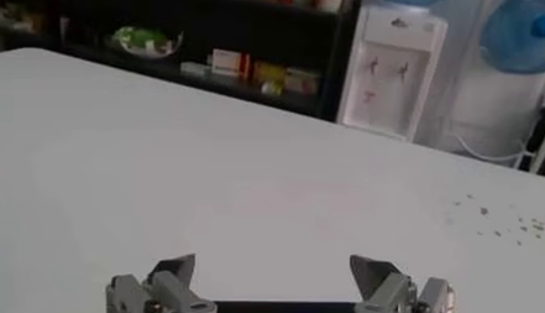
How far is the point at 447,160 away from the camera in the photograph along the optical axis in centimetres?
58.0

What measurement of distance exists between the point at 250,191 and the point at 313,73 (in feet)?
4.894

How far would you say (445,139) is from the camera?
1.769 meters

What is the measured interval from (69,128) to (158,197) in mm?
203

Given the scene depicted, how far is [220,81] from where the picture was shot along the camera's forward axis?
6.103 feet

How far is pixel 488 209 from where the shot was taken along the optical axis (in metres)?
0.474

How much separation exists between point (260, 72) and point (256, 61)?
7.6 centimetres

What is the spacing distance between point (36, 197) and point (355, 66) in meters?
1.298

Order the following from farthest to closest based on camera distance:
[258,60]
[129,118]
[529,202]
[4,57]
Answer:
[258,60]
[4,57]
[129,118]
[529,202]

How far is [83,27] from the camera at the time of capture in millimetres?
2107

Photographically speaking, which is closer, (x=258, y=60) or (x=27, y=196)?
(x=27, y=196)

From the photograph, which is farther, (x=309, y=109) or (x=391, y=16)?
(x=309, y=109)

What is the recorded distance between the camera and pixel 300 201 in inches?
17.26

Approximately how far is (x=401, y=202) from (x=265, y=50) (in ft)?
5.253

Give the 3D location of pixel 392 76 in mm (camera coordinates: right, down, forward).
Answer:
(435, -291, 1500)

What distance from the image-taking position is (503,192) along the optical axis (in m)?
0.517

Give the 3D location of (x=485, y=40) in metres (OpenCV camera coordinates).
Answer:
(0.719, -0.392, 1.406)

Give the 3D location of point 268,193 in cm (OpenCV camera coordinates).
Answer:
(-0.4, 4.1, 44.3)

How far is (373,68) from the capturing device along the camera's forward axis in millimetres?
1504

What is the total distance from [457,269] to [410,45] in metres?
1.185

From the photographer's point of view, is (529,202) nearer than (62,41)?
Yes

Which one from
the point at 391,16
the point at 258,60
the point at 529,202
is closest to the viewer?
the point at 529,202

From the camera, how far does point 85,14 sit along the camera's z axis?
221.8 cm
